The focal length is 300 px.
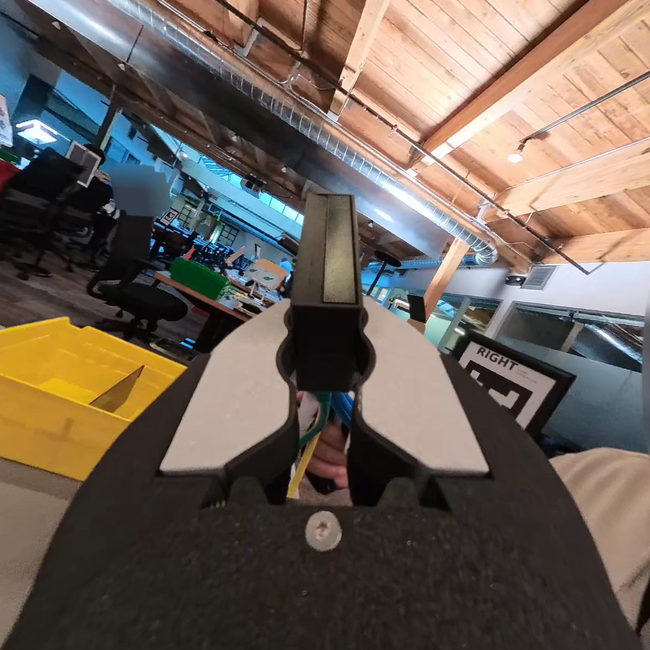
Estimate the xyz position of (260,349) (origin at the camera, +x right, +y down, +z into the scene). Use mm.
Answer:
(-21, 8, 95)

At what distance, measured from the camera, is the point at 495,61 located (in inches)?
96.75

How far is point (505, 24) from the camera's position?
2183mm

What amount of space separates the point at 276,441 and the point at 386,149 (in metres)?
4.69

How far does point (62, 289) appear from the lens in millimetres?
2609

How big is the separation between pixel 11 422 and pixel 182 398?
0.41 m

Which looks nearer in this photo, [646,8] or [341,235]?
[341,235]

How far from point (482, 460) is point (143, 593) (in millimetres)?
64

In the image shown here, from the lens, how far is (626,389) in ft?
9.56

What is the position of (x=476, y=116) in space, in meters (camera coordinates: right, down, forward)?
(1.338, -1.846, 2.615)

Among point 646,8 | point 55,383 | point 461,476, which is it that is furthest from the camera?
point 646,8

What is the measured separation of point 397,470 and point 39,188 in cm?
327.0

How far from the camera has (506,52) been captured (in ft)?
7.72

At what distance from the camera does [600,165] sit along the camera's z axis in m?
2.71

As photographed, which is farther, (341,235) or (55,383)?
(55,383)

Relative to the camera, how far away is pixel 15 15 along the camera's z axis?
4.93m

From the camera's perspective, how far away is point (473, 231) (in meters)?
3.85

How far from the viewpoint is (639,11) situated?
4.969ft

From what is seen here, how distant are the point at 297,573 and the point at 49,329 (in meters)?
0.61

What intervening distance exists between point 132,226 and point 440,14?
283.6 centimetres

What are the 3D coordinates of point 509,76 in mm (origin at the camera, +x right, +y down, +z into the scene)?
(1486, -2005, 2378)

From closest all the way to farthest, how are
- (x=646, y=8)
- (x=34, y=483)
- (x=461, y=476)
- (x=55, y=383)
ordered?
1. (x=461, y=476)
2. (x=34, y=483)
3. (x=55, y=383)
4. (x=646, y=8)

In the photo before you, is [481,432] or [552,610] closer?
[552,610]
